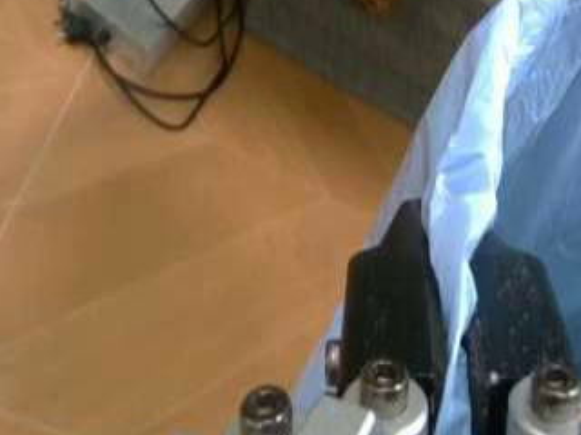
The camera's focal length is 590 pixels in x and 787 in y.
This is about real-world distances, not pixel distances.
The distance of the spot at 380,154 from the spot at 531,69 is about 93.3 centimeters.
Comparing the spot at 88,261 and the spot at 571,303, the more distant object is the spot at 88,261.
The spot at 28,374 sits 73.0 centimeters from the camera.
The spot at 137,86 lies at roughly 95.3 centimeters from the camera.
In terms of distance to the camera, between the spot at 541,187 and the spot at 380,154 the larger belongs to the spot at 380,154.
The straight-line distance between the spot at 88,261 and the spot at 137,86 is 24.2 centimeters.
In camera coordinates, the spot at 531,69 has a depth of 13.2 centimeters.
